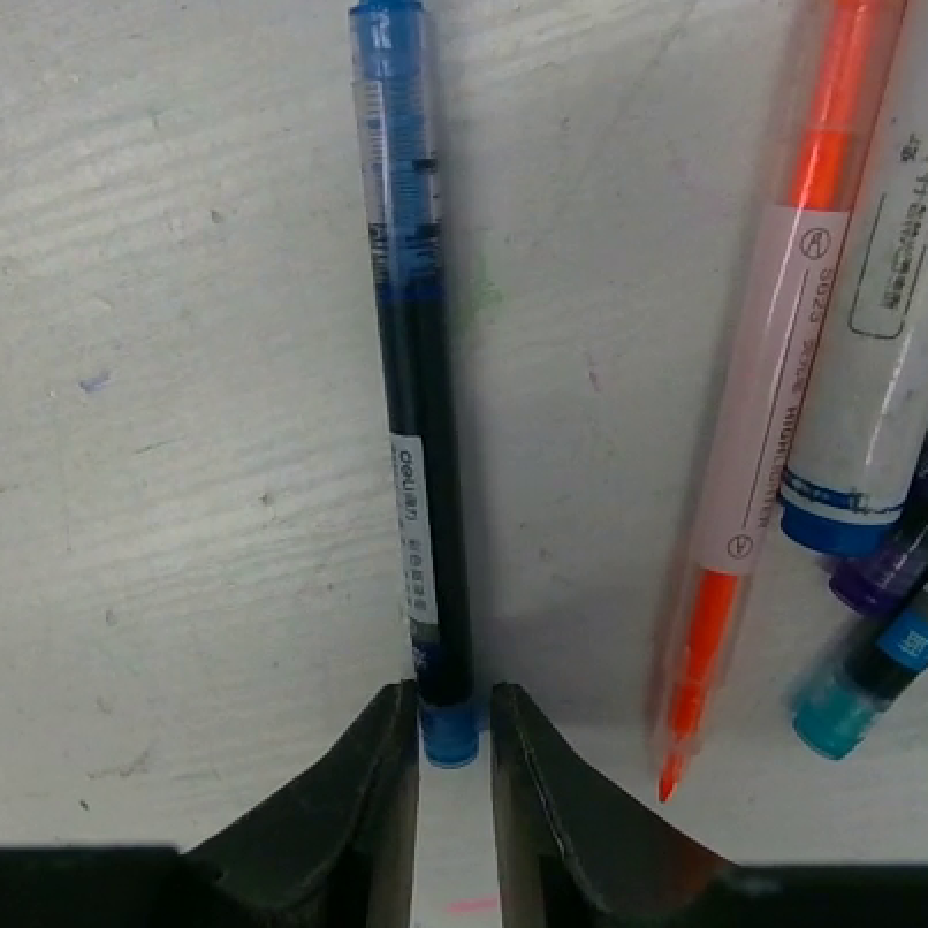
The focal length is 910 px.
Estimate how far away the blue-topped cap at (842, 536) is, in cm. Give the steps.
Real size ≈ 1.2 cm
Edge pixels: (780, 523), (877, 544)
Size in pixels = √((877 − 780)² + (544 − 523)²) = 99 px
Depth = focal length × real size ÷ size in pixels = 910 × 1.2 ÷ 99 = 11.0 cm
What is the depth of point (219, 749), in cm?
16.7
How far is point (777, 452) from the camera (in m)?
0.12
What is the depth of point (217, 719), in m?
0.16
